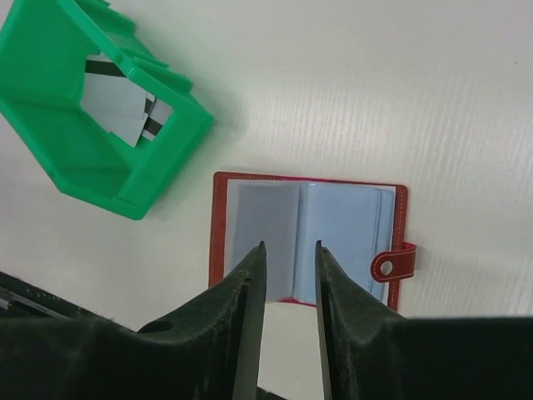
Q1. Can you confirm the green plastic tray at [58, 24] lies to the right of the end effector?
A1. no

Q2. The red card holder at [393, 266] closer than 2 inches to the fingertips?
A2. no

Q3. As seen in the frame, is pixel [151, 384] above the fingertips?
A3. No.

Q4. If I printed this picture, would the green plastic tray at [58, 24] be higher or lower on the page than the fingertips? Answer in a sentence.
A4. In the picture, the green plastic tray at [58, 24] appears higher than the fingertips.

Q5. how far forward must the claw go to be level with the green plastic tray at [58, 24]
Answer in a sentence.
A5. Counting only the direction the gripper points, the green plastic tray at [58, 24] is ahead of the jaw tips by 10.0 inches.

